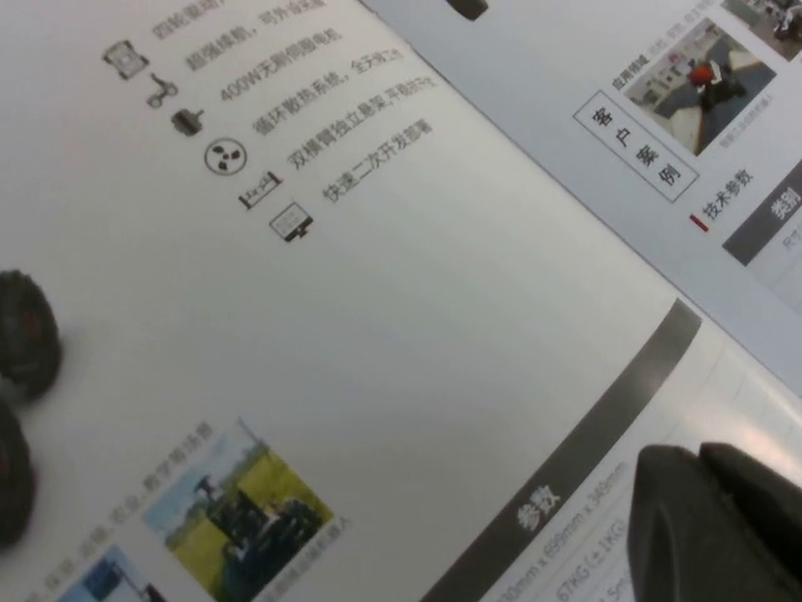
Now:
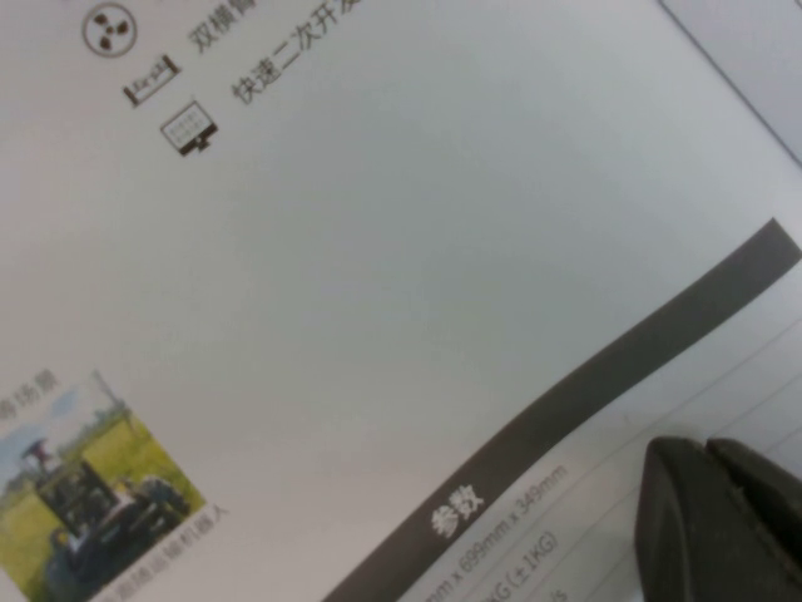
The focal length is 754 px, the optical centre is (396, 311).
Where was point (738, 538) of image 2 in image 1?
on the gripper
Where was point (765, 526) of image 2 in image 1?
on the gripper
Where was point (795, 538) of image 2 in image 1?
on the gripper
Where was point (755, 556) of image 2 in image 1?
on the gripper
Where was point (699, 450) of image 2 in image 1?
on the gripper
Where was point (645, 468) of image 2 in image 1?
on the gripper
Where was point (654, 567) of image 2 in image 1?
on the gripper
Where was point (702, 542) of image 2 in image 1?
on the gripper
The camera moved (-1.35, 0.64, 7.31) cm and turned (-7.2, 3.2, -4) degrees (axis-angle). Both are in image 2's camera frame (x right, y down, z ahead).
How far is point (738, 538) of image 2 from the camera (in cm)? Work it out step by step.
Same point in image 1: it moves with the camera, so can't triangulate
Estimated depth: about 8.3 cm
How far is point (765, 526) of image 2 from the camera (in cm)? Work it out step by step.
Same point in image 1: it moves with the camera, so can't triangulate
Estimated depth: about 8.7 cm
